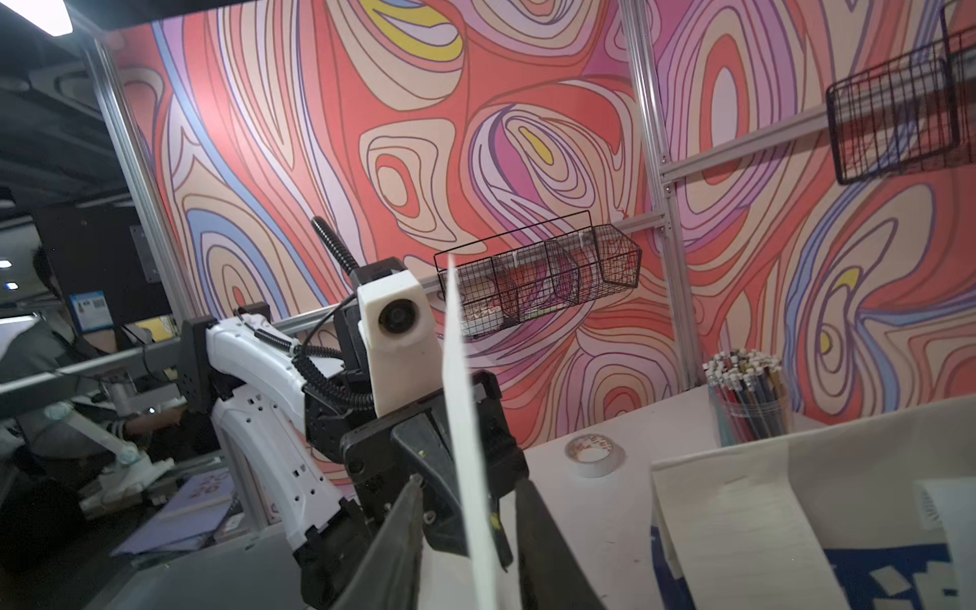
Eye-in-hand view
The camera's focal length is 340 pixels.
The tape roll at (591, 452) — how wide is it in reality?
~8.6 cm

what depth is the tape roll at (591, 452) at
~63.3 cm

